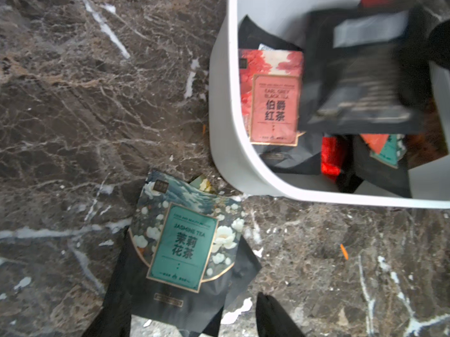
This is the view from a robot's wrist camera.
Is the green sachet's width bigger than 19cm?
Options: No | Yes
No
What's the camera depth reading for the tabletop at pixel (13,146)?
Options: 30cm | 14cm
14cm
